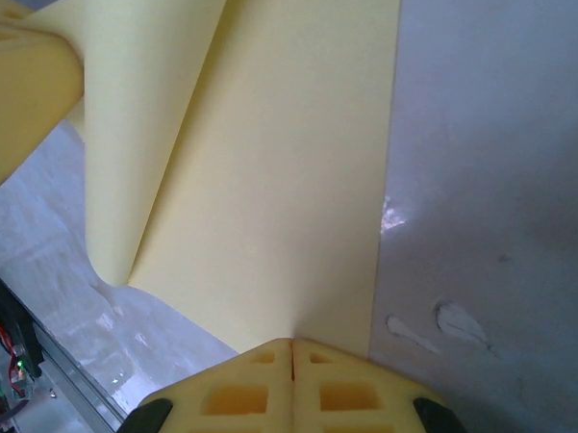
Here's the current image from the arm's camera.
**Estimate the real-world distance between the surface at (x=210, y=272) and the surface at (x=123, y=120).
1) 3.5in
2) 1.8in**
2

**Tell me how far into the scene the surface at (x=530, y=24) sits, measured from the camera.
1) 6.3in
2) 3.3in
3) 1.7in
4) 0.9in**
3

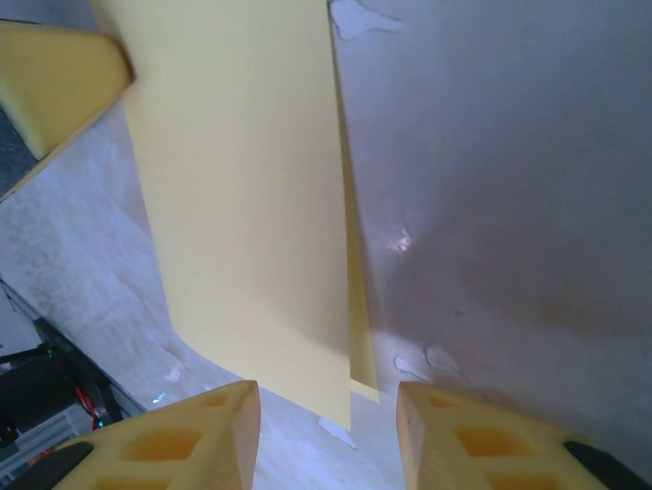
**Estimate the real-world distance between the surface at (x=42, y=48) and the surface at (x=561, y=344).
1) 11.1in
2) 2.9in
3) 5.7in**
3

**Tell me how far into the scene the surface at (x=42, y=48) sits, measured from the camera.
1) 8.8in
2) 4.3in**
2

